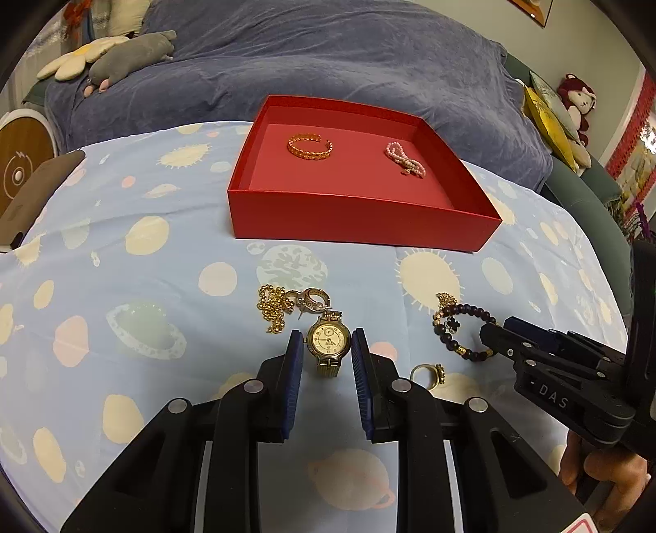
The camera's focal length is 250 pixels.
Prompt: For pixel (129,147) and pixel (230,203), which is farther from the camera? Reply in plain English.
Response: I'd go with pixel (129,147).

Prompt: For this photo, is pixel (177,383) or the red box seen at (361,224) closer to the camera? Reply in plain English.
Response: Pixel (177,383), by the look of it.

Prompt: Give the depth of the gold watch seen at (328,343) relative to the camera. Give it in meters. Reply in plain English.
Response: The gold watch seen at (328,343) sits about 0.111 meters away.

